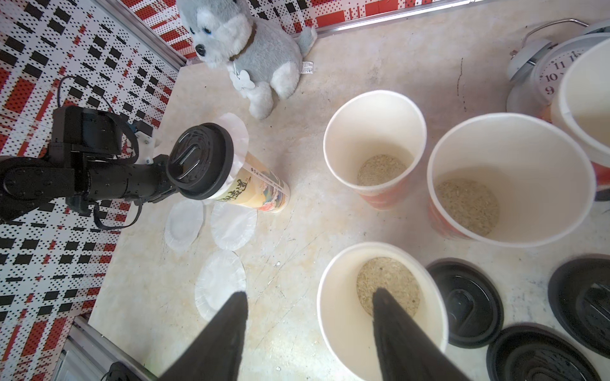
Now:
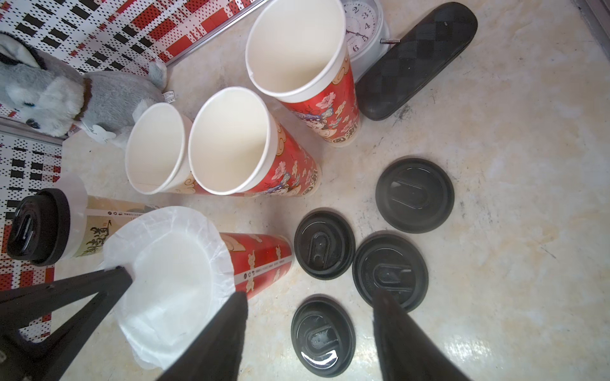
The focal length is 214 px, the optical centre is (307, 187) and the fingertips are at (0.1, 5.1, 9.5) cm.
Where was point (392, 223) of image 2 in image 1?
[570, 327]
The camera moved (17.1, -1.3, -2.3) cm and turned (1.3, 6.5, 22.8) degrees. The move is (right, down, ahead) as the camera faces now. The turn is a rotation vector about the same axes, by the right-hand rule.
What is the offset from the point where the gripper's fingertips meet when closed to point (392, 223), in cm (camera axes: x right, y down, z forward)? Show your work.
Match in image 1: (570, 327)
Lens distortion: small
Without the rotation = (570, 327) rotated by (-1.3, -6.5, -22.8) degrees = (547, 220)
Parallax in x = 547 - 392 = 155 px
Pixels from centre = 547 - 307 = 240 px
Depth = (focal length * move right - pixels from centre * move ahead) / parallax = (214 * 17.1 - 240 * (-2.3)) / 155 = (3659.4 - (-552)) / 155 = 4211.4 / 155 = 27.2 cm
Right of the camera: about 10.9 cm
Down from the camera: about 4.4 cm
Offset = (right, down, depth) - fingertips = (10.9, 4.4, 27.2) - (0.1, 5.1, 9.5) = (10.8, -0.7, 17.7) cm
Between the fingers? no
